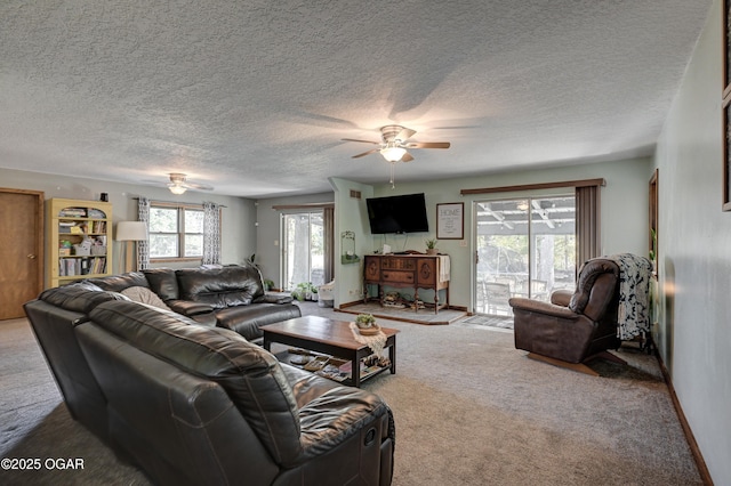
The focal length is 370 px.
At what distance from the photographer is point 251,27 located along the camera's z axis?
6.28ft

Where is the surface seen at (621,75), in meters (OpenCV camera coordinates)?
(1.72, -1.13, 2.50)

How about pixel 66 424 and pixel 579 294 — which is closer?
pixel 66 424

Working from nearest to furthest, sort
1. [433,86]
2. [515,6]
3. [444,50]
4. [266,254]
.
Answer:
[515,6]
[444,50]
[433,86]
[266,254]

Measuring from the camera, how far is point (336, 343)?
3.02 m

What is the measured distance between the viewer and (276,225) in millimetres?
9039

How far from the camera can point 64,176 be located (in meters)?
6.16

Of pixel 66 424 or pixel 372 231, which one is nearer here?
pixel 66 424

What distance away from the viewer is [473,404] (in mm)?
2822

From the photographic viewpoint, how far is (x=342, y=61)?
2268 millimetres

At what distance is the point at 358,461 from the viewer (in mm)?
1523

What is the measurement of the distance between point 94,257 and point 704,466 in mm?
7792

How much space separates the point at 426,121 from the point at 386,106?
541 mm

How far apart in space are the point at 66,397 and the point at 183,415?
2.08m

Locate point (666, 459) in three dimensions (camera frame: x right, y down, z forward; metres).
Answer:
(1.70, 1.23, 2.11)

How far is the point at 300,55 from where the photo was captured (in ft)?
7.23

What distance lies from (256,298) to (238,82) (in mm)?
3040

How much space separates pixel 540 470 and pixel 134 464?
2.21m

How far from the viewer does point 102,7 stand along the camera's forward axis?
173cm

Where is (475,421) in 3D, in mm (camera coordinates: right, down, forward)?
(757, 1227, 2555)

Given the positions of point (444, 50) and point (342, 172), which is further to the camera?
point (342, 172)

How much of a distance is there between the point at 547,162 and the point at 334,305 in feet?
13.7

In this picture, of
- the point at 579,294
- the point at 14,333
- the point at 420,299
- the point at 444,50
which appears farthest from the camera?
the point at 420,299
